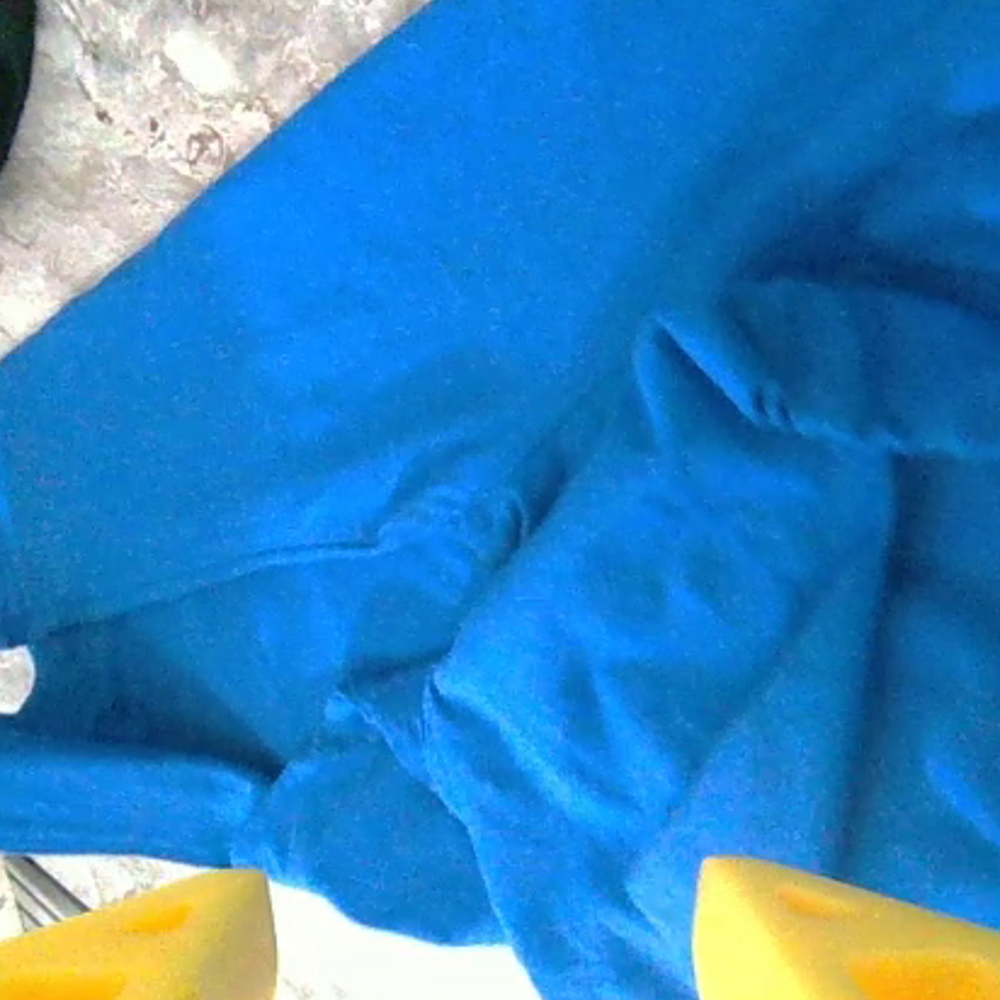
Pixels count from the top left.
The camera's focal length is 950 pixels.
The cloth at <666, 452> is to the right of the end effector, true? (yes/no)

yes

